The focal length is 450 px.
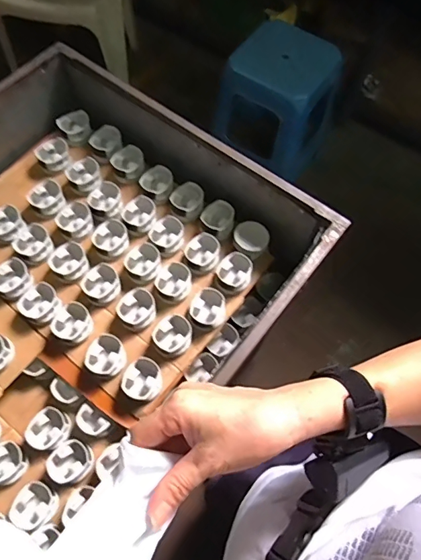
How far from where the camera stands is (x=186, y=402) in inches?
12.97

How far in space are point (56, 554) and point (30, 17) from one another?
1.630 m

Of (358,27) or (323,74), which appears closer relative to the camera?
(323,74)

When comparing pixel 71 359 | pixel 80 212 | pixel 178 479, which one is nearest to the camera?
pixel 178 479

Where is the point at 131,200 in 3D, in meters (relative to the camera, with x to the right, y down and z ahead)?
(-0.176, -0.177, 0.985)

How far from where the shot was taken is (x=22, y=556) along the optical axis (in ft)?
0.932

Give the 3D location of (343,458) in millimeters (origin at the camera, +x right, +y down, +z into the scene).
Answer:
(103, 139, 353)

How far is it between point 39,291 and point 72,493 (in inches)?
15.33

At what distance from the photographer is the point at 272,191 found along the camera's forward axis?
0.886m

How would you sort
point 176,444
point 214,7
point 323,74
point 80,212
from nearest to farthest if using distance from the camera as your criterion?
1. point 176,444
2. point 80,212
3. point 323,74
4. point 214,7

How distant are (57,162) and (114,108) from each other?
18.2cm

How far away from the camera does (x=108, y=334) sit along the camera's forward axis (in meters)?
0.844

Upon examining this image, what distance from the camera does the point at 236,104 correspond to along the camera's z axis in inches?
54.44

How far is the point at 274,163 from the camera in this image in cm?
147.0

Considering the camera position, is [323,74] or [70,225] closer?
[70,225]

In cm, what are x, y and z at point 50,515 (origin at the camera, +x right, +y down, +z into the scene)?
(-28.9, 42.2, 78.9)

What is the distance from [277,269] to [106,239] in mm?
408

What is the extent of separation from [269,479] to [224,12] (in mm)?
1857

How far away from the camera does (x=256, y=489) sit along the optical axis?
1.521 ft

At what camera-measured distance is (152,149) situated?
103.2 cm

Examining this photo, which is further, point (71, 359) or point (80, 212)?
point (80, 212)

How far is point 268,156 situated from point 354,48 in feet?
1.769

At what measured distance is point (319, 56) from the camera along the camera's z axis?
1.303 meters
